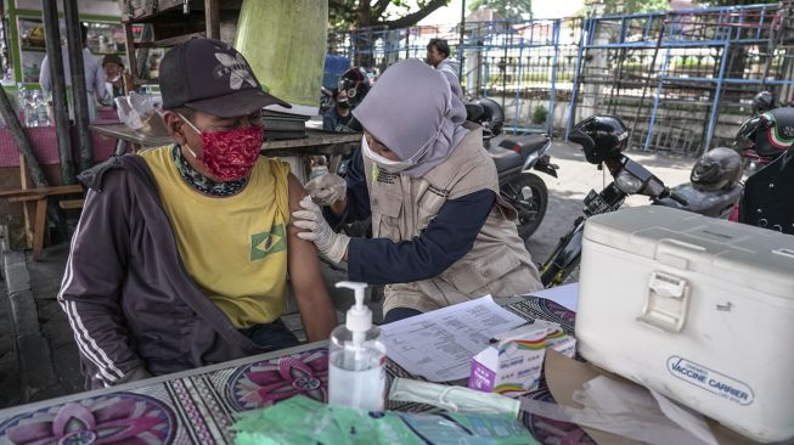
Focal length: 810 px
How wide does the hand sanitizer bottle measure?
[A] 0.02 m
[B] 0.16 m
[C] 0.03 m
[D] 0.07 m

[D] 0.07 m

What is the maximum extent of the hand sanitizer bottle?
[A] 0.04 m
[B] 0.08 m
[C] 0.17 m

[C] 0.17 m

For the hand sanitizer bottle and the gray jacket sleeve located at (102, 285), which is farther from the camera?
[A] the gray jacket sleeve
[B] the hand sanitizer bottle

[A] the gray jacket sleeve

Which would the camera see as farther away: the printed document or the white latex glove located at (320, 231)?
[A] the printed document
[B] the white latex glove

[B] the white latex glove

